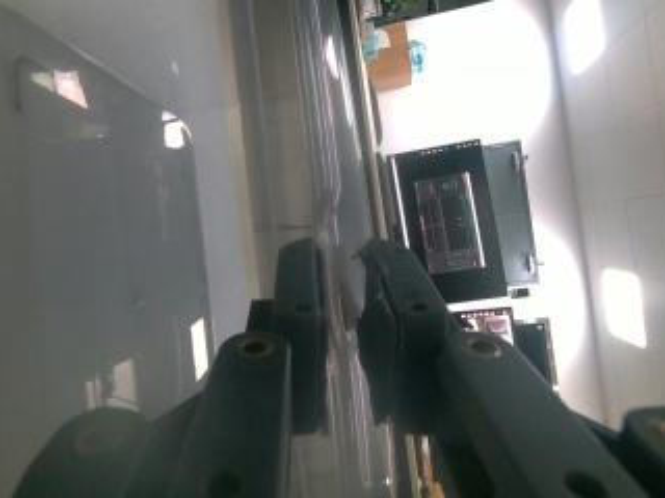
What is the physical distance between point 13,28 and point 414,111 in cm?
428.5

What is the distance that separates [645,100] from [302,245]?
3679mm

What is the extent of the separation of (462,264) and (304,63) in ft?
5.575

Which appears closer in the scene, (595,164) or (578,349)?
(595,164)

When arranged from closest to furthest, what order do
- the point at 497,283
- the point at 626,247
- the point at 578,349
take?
the point at 497,283
the point at 626,247
the point at 578,349

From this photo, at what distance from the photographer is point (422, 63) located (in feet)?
13.693

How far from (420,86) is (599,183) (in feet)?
5.562

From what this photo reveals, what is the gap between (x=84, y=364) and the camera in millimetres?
173

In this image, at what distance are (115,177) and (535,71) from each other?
14.798 ft

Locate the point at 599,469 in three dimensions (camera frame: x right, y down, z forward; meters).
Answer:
(0.028, 0.023, 0.049)

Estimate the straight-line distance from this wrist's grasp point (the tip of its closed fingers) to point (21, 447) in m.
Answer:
0.119

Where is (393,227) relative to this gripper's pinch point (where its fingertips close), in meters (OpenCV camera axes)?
(0.234, -0.092, 1.671)

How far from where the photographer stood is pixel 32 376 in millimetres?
146

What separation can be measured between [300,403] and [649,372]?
4.131 m

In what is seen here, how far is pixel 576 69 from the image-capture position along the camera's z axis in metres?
3.751

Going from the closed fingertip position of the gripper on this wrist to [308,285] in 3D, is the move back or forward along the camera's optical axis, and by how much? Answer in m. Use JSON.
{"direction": "back", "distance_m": 0.029}

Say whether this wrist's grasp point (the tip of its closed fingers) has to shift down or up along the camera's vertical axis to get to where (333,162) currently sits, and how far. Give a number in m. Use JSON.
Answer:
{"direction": "up", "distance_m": 0.024}

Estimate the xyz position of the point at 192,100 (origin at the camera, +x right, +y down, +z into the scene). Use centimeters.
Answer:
(-9.8, -10.3, 30.6)

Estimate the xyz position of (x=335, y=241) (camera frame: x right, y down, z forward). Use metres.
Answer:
(0.000, -0.002, 0.093)

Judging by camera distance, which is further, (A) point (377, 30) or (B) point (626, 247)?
(B) point (626, 247)

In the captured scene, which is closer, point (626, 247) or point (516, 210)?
point (626, 247)

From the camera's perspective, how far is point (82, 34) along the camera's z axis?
20.0 centimetres

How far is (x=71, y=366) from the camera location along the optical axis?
0.167 metres

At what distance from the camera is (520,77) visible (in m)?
4.050

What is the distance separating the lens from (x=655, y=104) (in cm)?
293.2

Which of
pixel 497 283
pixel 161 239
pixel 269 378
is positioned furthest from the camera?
pixel 497 283

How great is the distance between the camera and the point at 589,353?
4.058m
